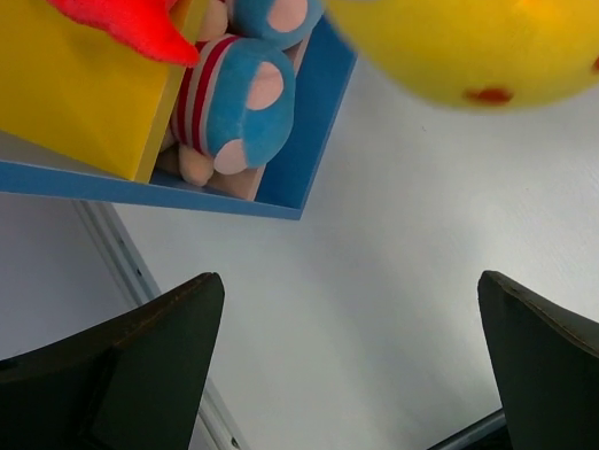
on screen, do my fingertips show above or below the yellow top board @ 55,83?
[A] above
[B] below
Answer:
[B]
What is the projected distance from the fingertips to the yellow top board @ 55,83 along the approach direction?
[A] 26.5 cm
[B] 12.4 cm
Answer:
[B]
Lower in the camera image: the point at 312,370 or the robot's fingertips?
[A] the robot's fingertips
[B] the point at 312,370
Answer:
[B]
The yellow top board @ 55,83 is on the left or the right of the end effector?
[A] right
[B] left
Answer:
[B]
